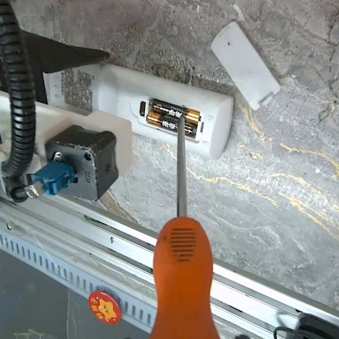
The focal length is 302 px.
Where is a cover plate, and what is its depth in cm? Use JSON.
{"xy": [245, 63], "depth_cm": 22.1}
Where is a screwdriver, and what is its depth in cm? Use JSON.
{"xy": [182, 272], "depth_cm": 10.2}
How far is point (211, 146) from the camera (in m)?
0.245
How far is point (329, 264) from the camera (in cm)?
25.5
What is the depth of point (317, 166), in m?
0.233
